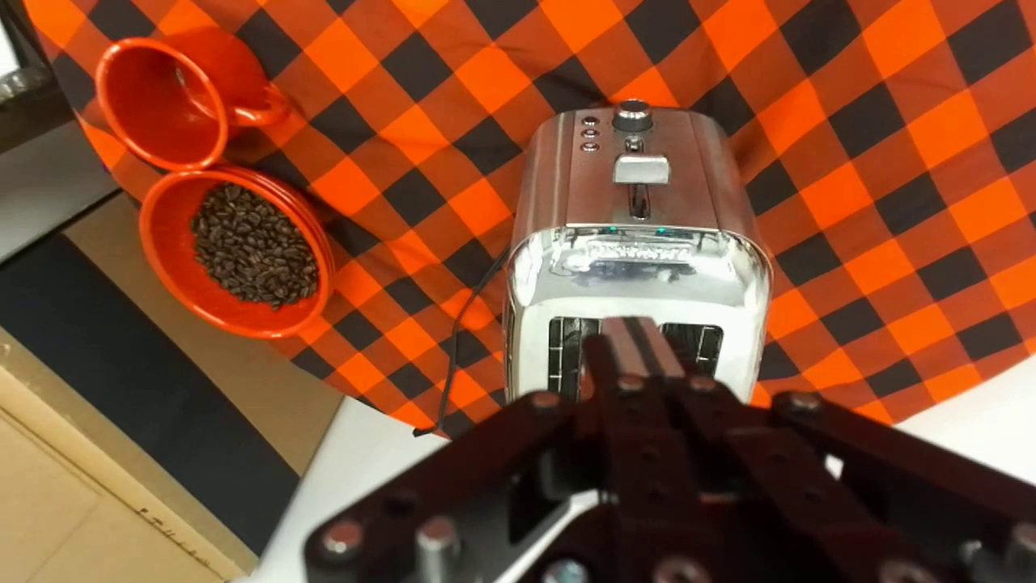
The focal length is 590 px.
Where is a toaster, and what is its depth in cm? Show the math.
Position in the image: (634, 240)
Endpoints: (511, 251), (763, 249)
Size in pixels = √((763 − 511)² + (251 − 249)²) = 252 px
Actual size ≈ 14.5 cm
Depth = focal length × actual size ÷ size in pixels = 590 × 14.5 ÷ 252 = 33.9 cm
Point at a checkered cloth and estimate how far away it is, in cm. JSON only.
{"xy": [868, 94], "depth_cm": 43.6}
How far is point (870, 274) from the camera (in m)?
0.523
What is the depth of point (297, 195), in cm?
48.7
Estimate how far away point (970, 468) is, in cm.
10.2
